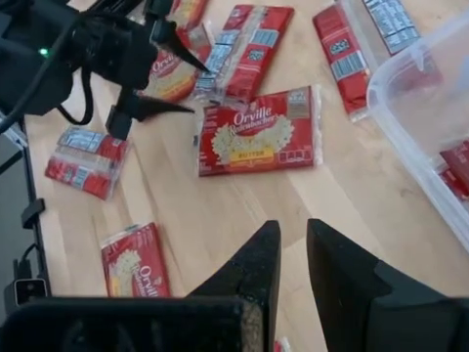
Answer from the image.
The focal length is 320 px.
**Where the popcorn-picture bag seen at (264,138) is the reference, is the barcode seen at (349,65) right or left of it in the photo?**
right

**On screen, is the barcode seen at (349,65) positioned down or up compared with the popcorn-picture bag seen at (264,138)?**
up

